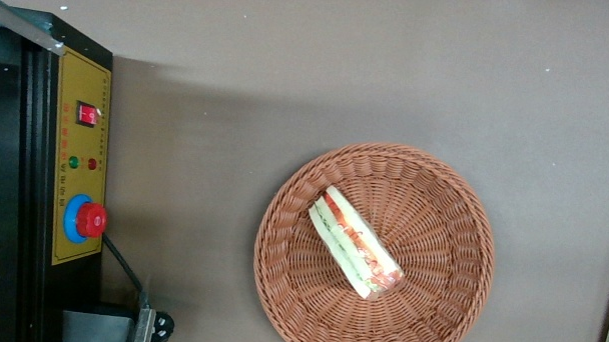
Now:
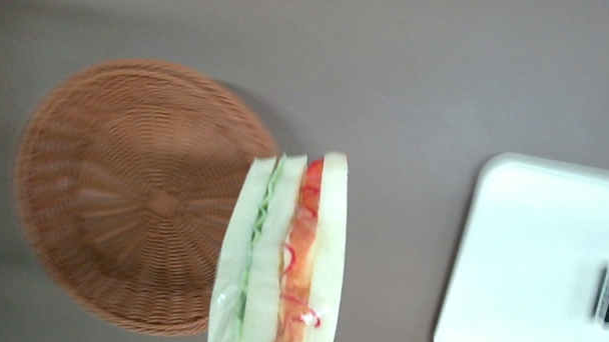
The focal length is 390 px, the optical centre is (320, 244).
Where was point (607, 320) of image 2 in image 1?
out of view
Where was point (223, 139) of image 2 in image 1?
[423, 201]
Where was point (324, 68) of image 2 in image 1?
[501, 140]
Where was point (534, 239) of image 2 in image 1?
out of view
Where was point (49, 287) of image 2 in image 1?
[253, 340]
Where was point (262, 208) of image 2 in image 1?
moved
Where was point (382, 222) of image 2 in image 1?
[550, 263]
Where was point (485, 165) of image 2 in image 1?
out of view
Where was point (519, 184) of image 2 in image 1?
out of view
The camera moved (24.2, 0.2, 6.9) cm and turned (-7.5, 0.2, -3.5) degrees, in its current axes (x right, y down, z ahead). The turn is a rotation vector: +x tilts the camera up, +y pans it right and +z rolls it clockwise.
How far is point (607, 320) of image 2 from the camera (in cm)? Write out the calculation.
In image 1: out of view, so can't triangulate
Depth by eye ≈ 47.6 cm
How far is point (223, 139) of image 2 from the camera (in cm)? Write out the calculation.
In image 1: (423, 201)
Lens distortion: small
Corrected for the turn = (423, 201) rotated by (7.5, -0.2, 3.5) degrees = (428, 155)
Disparity in x = 428 - 223 = 205 px
Pixels from centre = 428 - 320 = 108 px
Depth = (focal length × move right - pixels from centre × move ahead) / disparity = (390 × 24.2 - 108 × 6.9) / 205 = (9438 - 745.2) / 205 = 8692.8 / 205 = 42.4 cm
